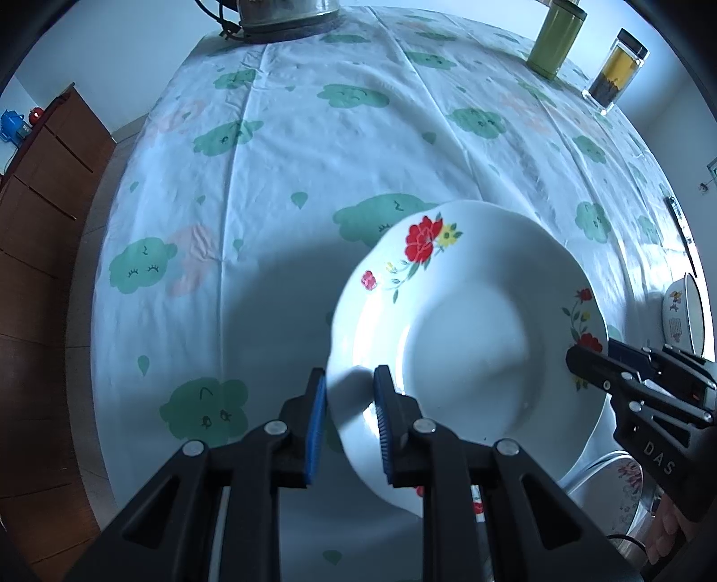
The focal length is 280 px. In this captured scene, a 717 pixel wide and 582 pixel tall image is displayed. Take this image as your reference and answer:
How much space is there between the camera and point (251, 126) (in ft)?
0.621

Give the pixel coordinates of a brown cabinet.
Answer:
(40,188)

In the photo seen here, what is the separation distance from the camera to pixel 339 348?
0.393ft

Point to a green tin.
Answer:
(556, 40)

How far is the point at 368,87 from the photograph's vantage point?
0.664 feet

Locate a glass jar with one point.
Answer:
(616, 74)

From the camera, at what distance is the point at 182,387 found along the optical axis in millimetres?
141

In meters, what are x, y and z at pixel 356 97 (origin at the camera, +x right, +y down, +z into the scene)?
(0.006, -0.192, 0.199)

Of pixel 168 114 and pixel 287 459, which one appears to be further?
pixel 168 114

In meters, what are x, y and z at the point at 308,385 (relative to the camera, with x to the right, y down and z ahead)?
(-0.017, 0.031, 0.103)

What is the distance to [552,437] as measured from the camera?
0.119 meters

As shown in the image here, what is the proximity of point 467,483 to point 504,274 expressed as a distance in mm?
133

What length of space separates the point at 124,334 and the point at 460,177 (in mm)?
273

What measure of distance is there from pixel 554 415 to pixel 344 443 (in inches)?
5.15

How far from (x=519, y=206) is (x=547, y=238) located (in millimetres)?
50

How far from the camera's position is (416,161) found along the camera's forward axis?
0.588 feet

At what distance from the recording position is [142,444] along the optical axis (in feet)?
0.427

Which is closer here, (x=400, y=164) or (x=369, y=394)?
(x=369, y=394)

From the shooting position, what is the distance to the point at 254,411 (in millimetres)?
139
